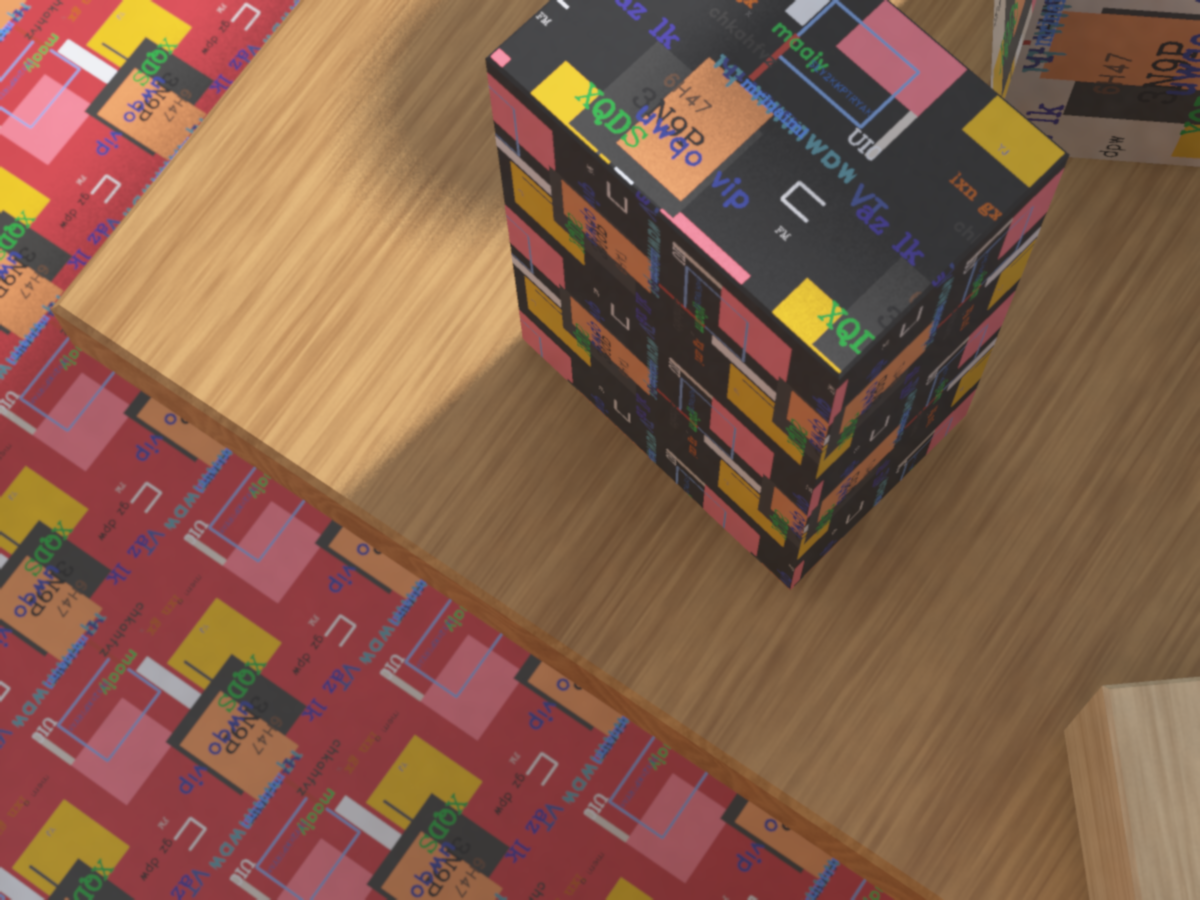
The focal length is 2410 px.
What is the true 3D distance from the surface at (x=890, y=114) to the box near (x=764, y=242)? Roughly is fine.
A string stretched from the surface at (x=890, y=114) to the box near (x=764, y=242) would measure 36 mm.
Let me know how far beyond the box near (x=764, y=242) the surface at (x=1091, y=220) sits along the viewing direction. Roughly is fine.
Compared with the box near (x=764, y=242), the surface at (x=1091, y=220) is farther from the lens by 170 mm.
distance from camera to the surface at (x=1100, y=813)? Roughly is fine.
The distance between the camera and the surface at (x=1100, y=813) comes out to 550 mm.
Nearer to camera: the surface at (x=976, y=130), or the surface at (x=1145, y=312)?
Between the surface at (x=976, y=130) and the surface at (x=1145, y=312), the one closer to the camera is the surface at (x=976, y=130).
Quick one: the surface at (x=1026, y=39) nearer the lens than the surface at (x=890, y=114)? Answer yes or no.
No
